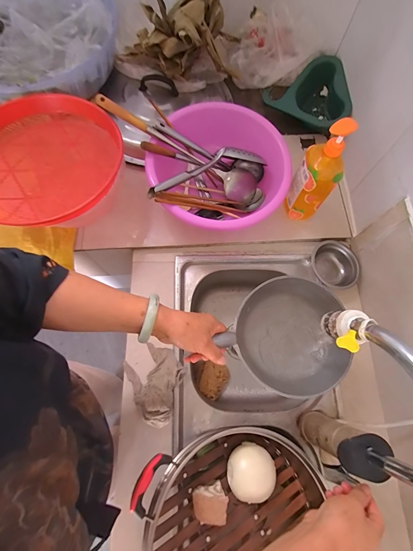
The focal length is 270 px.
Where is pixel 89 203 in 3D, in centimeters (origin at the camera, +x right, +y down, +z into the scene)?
(-23.9, -14.8, 54.7)

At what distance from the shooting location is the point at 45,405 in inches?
10.09

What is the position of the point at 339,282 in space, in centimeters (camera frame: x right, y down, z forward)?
(33.3, 1.8, 67.0)

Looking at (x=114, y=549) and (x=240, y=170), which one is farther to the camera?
(x=240, y=170)

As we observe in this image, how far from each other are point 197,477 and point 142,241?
553 mm

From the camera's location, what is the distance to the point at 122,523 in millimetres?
512

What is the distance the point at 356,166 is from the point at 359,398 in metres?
0.57

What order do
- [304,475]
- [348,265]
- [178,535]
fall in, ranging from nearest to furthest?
[178,535], [304,475], [348,265]

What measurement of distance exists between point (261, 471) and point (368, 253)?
528mm

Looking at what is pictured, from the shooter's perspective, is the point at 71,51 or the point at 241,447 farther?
the point at 71,51

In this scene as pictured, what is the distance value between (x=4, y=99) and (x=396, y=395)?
115.5cm

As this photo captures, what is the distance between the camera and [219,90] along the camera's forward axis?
82.1 centimetres

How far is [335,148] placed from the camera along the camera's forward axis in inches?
20.76

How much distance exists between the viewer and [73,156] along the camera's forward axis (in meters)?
0.64

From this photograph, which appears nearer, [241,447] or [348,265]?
[241,447]

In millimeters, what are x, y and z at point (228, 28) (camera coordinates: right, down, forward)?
(67, -768, 830)

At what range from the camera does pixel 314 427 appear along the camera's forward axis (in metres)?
0.53

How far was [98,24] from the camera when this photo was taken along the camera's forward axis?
2.150 ft

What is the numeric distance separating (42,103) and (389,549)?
1194 millimetres

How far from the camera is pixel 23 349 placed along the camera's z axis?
261 millimetres

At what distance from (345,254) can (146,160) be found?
53.4 centimetres

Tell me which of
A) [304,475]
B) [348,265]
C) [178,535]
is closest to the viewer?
[178,535]

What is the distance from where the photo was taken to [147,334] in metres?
0.39
